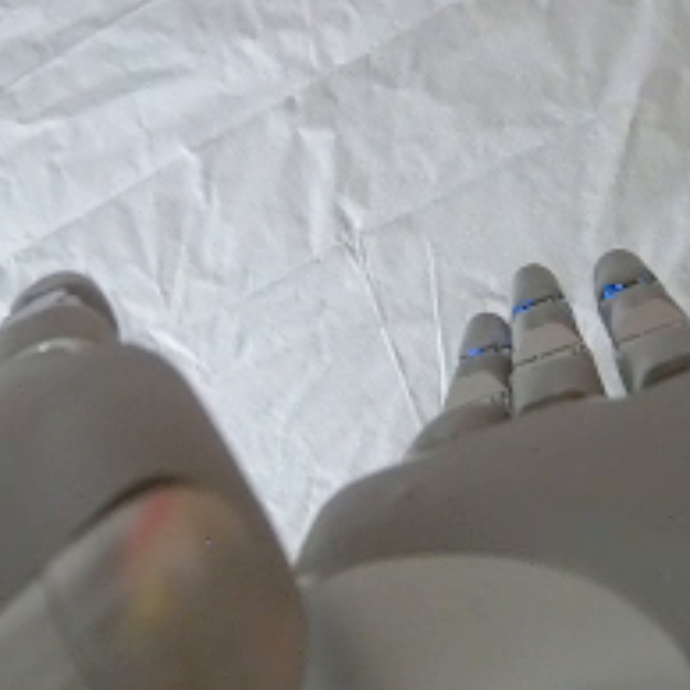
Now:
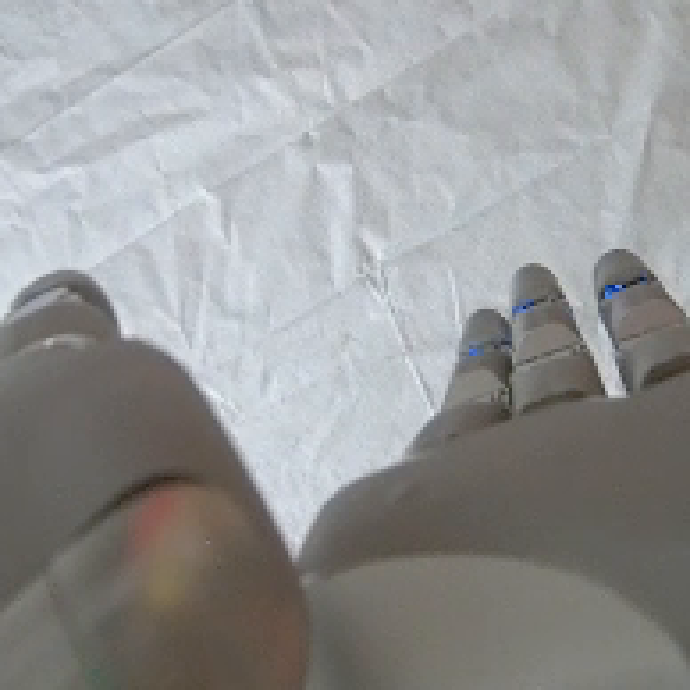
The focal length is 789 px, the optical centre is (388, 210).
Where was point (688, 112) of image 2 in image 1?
[675, 94]
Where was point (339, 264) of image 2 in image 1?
[317, 231]
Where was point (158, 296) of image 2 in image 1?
[136, 254]
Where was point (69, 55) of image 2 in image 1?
[54, 5]
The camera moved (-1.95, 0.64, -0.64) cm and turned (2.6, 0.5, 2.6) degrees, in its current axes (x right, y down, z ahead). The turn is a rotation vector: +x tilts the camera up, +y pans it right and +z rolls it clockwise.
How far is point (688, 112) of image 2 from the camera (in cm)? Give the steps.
Match in image 1: (675, 94)
Lens distortion: small, but non-square pixels can throw off triangulation
Depth by eye ≈ 54.8 cm
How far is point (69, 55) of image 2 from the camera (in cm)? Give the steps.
Match in image 1: (54, 5)
Lens distortion: small, but non-square pixels can throw off triangulation
Depth by eye ≈ 67.2 cm
